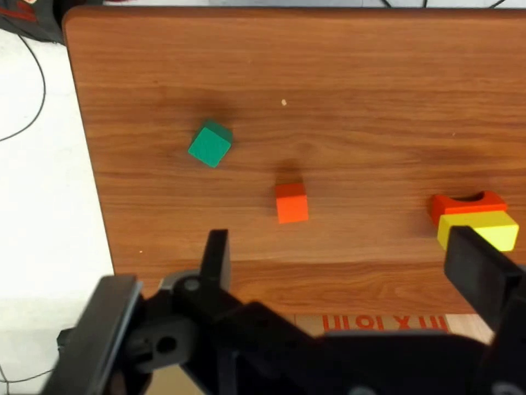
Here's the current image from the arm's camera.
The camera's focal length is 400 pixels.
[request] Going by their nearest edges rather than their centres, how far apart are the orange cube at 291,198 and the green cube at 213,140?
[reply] ~66 millimetres.
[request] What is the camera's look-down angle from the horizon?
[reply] ~61 degrees.
